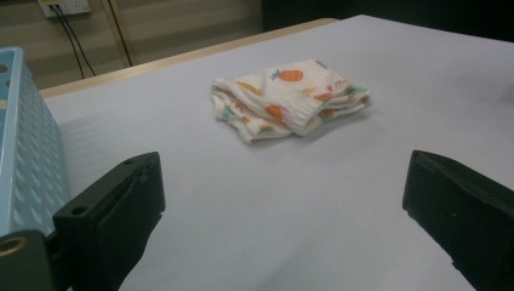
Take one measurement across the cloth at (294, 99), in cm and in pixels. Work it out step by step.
True size ≈ 15.1 cm
Edges: (215, 116), (357, 87)
Size in pixels = √((357 − 215)² + (116 − 87)²) = 145 px
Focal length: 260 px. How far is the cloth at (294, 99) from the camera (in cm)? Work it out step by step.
Depth = focal length × true size / size in pixels = 260 × 15.1 / 145 = 27.1 cm
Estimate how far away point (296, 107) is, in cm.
24.2
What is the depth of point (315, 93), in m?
0.299
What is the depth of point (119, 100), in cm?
32.8
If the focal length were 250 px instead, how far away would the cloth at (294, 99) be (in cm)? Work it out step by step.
Depth = focal length × true size / size in pixels = 250 × 15.1 / 145 = 26.0 cm
